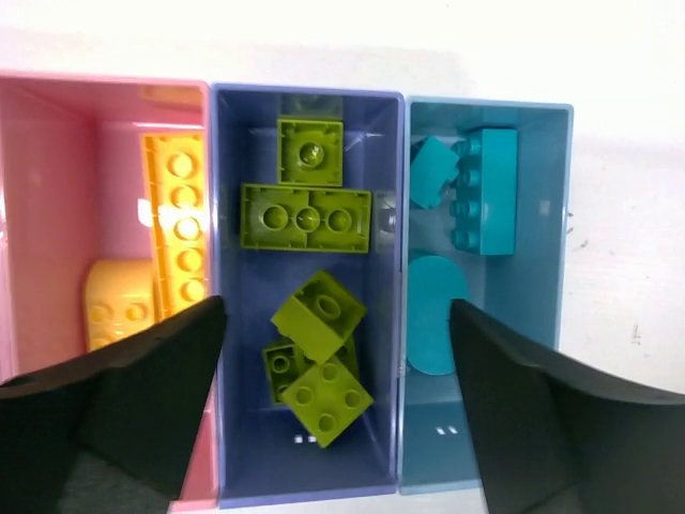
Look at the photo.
How far does the surface at column 392, row 99 lie from the point of view of this shot? 16.4 centimeters.
How far does the surface at column 626, row 384 lie from the point of view of this shot? 7.6 centimeters.
How far does the surface at column 330, row 185 lie from the point of view of this shot? 20.8 centimeters.
How far does the surface at column 591, row 223 lie from the point of view of this shot? 26.1 centimeters.
How far does the surface at column 663, row 32 lie from the point of view of this shot? 25.7 centimeters.
How far does the surface at column 132, row 175 lie from the point of view of this shot? 21.4 centimeters.
Give me the range from the camera to the surface at column 60, row 304. 18.3 centimeters.
Distance of the surface at column 392, row 99 relative to the surface at column 132, row 175? 13.9 centimeters.
